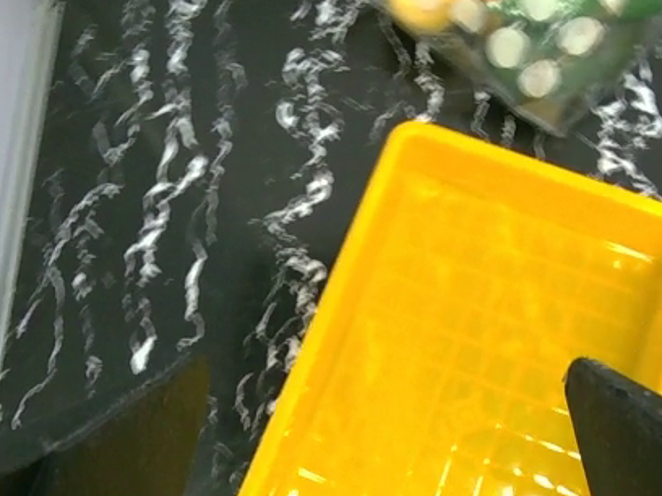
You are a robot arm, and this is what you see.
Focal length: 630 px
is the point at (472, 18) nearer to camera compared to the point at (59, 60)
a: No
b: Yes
b: Yes
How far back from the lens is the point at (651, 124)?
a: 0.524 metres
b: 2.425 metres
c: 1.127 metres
a: 0.524 metres
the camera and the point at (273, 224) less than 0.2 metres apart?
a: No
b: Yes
a: No
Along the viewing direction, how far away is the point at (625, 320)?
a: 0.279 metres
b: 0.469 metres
b: 0.469 metres
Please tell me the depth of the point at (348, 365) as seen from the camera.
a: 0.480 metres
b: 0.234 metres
a: 0.480 metres
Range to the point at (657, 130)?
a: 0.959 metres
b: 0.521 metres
b: 0.521 metres
